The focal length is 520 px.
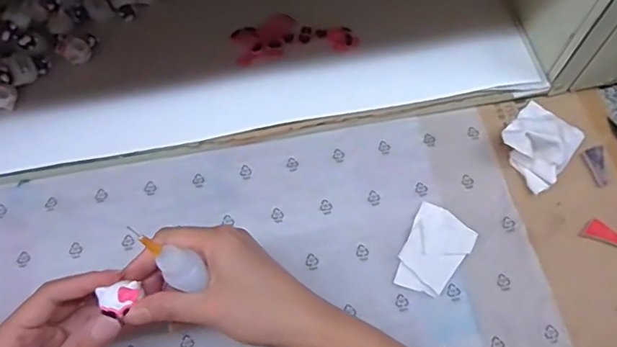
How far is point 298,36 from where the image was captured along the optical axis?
45.7 centimetres

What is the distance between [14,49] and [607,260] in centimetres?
51.1

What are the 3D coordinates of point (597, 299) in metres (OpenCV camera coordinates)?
(0.211, 0.093, 0.380)

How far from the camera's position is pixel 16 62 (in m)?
0.442

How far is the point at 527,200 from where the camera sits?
41.4 centimetres

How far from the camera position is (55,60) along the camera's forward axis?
0.454 m

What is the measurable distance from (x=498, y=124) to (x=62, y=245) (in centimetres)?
36.9

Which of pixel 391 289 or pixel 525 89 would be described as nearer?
pixel 391 289

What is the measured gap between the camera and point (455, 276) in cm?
38.5

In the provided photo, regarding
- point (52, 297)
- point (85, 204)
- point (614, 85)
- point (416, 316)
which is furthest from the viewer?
point (614, 85)

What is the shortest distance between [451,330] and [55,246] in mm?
304

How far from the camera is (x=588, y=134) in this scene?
0.439 metres

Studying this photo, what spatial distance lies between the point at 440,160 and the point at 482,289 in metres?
0.108

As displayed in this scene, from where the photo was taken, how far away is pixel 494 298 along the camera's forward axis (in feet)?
1.247

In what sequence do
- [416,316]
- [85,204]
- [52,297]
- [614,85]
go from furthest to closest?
1. [614,85]
2. [85,204]
3. [416,316]
4. [52,297]

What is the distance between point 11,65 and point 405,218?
0.353 metres

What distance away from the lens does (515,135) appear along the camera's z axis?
407mm

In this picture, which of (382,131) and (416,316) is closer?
(416,316)

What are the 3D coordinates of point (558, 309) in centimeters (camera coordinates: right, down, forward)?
(18.1, 9.8, 37.5)

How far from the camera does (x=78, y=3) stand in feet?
1.533

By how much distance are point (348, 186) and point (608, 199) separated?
0.208 metres

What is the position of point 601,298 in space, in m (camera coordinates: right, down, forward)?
(0.215, 0.092, 0.381)

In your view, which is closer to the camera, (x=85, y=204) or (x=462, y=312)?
(x=462, y=312)
